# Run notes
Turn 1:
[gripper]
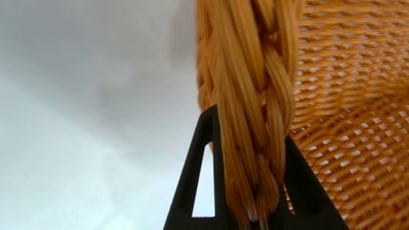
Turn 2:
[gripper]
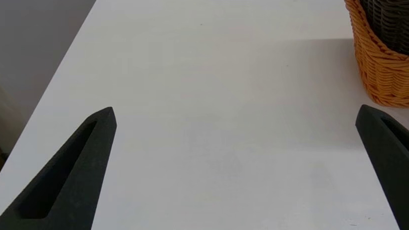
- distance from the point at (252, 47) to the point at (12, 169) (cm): 35.2
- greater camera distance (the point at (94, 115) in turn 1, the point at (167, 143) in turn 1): point at (167, 143) in turn 1
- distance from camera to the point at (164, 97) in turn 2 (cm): 42.4
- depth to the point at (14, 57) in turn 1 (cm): 18.0
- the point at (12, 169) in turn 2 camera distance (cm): 35.5
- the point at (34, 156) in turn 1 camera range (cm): 21.5
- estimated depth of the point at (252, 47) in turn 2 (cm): 49.1
